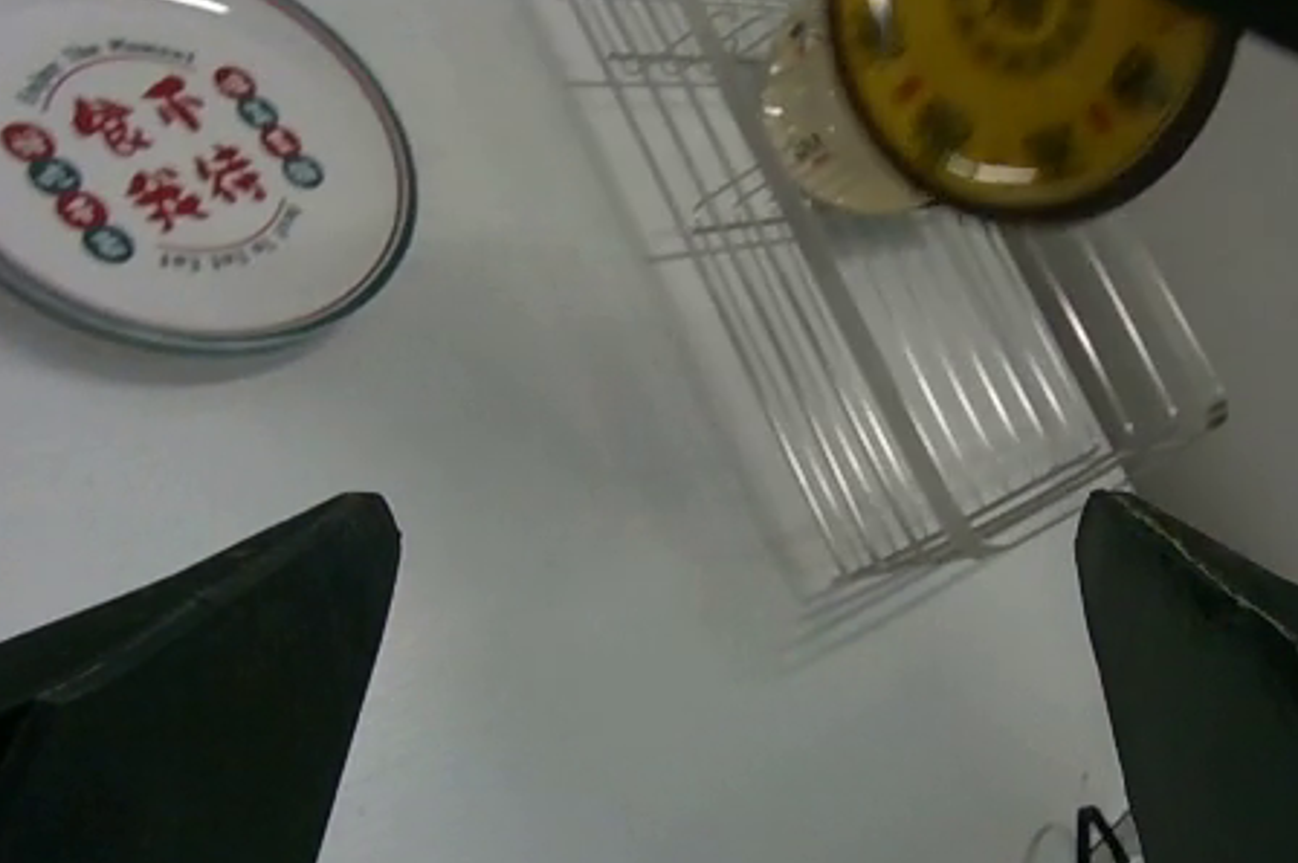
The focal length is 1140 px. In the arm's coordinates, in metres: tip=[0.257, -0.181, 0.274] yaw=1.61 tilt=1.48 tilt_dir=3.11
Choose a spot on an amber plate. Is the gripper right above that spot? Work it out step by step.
Amber plate: pixel (1018, 65)
Spot straight below the gripper: (163, 846)
Gap right in the image ≈ 0.145 m
Gap up in the image ≈ 0.227 m
Image right, in the arm's axes = (cos(yaw), sin(yaw)) = (cos(1.61), sin(1.61)) = (-0.039, 0.999)
Image up, in the arm's axes = (-sin(yaw), cos(yaw)) = (-0.999, -0.039)
Move = gap right * image right + gap up * image up = 0.145 * (-0.039, 0.999) + 0.227 * (-0.999, -0.039) = (-0.232, 0.136) m
New position = tip + move = (0.257, -0.181) + (-0.232, 0.136) = (0.025, -0.045) m
Distance to move = sqrt((-0.232)^2 + 0.136^2) = 0.269 m
Lined up (within 0.02 m)? 0.269 >= 0.02, so no
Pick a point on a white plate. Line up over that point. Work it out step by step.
White plate: pixel (131, 128)
Spot straight below the gripper: (163, 846)
Gap right in the image ≈ -0.079 m
Gap up in the image ≈ 0.233 m
Image right, in the arm's axes = (cos(yaw), sin(yaw)) = (cos(1.61), sin(1.61)) = (-0.039, 0.999)
Image up, in the arm's axes = (-sin(yaw), cos(yaw)) = (-0.999, -0.039)
Move = gap right * image right + gap up * image up = -0.079 * (-0.039, 0.999) + 0.233 * (-0.999, -0.039) = (-0.230, -0.088) m
New position = tip + move = (0.257, -0.181) + (-0.230, -0.088) = (0.027, -0.269) m
Distance to move = sqrt((-0.230)^2 + (-0.088)^2) = 0.246 m
Lined up already (within 0.02 m)? 0.246 >= 0.02, so no
